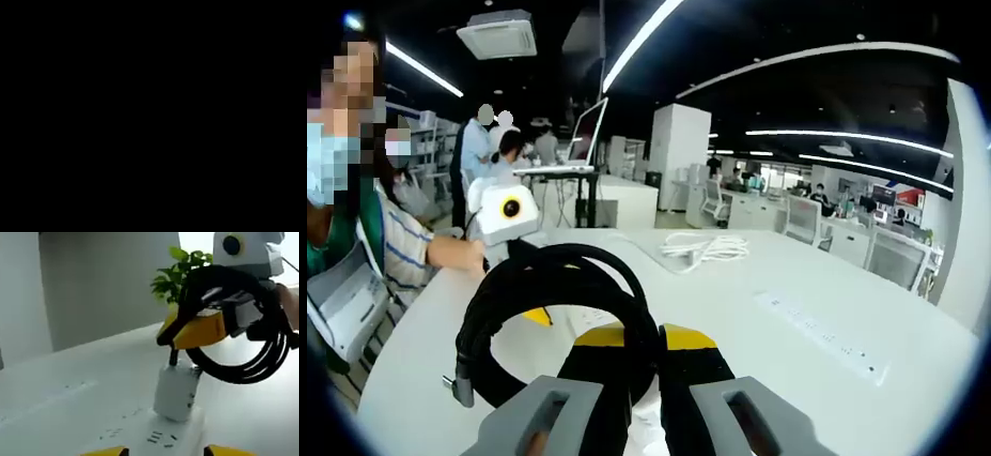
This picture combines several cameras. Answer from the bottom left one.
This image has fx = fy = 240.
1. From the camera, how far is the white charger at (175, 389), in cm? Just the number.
21
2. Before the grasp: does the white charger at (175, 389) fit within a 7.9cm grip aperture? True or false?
true
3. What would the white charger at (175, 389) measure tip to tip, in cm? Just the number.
5
